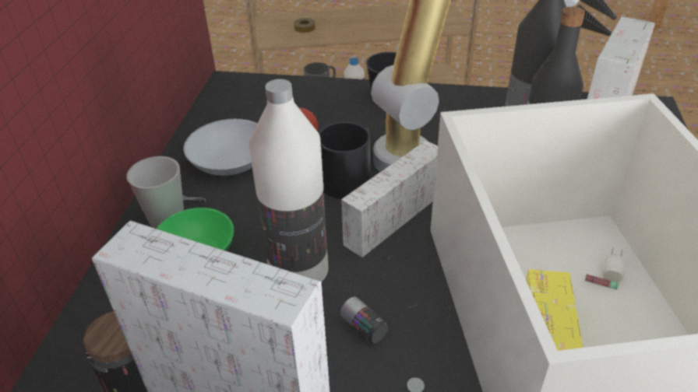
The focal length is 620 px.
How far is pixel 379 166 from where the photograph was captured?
1.086 meters

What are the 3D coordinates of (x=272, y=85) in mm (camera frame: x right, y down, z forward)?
(-89, -128, 725)

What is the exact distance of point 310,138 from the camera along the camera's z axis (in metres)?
0.755

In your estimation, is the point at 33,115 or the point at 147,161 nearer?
the point at 33,115

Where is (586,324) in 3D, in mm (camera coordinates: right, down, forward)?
(317, 172, 834)

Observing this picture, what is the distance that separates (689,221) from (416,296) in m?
0.366

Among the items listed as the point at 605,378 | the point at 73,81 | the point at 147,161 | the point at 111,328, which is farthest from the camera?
the point at 147,161

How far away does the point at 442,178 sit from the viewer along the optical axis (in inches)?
34.23

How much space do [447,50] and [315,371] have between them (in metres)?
1.810

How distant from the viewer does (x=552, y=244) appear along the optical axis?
0.949 metres

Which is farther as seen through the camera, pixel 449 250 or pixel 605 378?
pixel 449 250

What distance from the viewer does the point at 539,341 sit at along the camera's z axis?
0.556 meters

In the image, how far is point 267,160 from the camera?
0.745m

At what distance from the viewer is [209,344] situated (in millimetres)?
555

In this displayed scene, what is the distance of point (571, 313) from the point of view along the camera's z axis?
78.1cm

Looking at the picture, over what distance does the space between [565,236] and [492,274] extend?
1.106ft

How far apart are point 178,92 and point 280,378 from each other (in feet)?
2.648
